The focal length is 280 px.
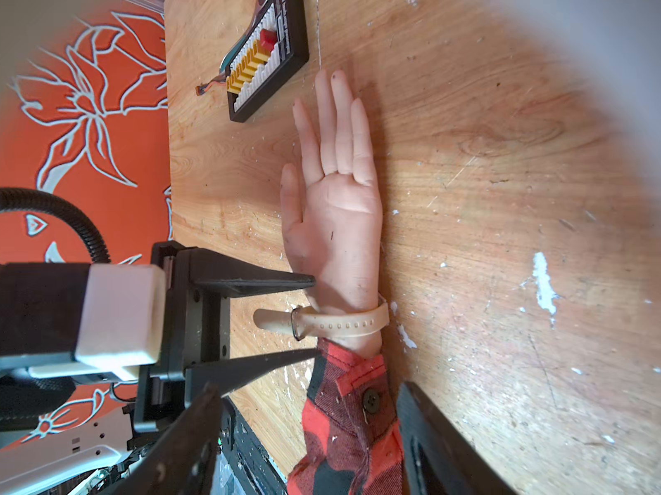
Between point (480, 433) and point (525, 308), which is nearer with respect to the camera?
point (525, 308)

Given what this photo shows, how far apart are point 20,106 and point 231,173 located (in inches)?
19.90

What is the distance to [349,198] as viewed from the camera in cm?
20.4

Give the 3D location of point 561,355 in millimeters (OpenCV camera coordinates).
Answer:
(112, 49, 146)

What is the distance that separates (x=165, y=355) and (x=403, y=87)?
21.9 centimetres

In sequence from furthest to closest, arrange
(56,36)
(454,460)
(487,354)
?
(56,36) > (487,354) > (454,460)

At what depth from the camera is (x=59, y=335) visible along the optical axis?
115mm

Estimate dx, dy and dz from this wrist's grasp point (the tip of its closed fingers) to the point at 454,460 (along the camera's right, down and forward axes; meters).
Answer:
(0.035, -0.004, -0.030)

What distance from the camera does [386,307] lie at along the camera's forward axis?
8.11 inches

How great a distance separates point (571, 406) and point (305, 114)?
0.248m

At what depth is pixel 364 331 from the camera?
193 mm

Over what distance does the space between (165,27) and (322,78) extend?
63.1 centimetres

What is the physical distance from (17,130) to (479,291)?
2.697ft

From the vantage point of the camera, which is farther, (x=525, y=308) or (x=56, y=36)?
(x=56, y=36)

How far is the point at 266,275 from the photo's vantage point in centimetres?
17.8

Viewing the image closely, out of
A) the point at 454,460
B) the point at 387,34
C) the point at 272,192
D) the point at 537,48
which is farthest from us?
the point at 272,192

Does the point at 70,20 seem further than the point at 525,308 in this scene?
Yes

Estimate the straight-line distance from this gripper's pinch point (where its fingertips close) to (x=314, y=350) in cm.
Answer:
10.9

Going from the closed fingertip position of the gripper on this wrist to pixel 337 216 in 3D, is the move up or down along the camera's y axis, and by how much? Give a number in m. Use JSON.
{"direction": "up", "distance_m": 0.071}

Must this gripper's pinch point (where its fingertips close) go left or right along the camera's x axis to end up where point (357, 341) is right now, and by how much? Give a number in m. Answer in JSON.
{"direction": "right", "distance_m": 0.024}

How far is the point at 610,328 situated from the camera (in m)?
0.133

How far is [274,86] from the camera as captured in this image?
0.292 metres

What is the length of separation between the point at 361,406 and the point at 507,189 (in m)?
0.152

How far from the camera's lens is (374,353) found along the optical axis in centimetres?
20.1

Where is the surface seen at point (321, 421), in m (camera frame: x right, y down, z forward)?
(-0.007, 0.113, 0.196)

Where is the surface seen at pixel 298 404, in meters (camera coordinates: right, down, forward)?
(-0.038, 0.165, 0.316)

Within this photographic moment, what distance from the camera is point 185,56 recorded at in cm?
51.5
